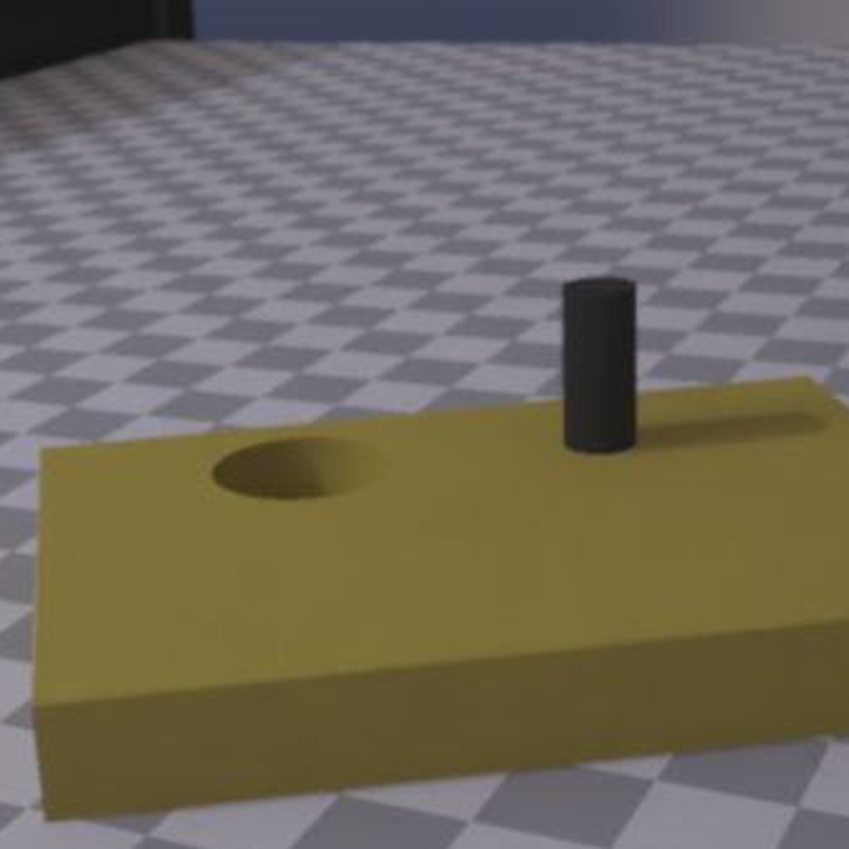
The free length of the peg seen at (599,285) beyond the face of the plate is 32 mm.
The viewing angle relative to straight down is 71°.
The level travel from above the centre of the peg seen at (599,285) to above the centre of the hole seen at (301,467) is 59 mm.
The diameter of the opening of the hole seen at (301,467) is 35 mm.
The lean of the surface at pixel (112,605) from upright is 90°.
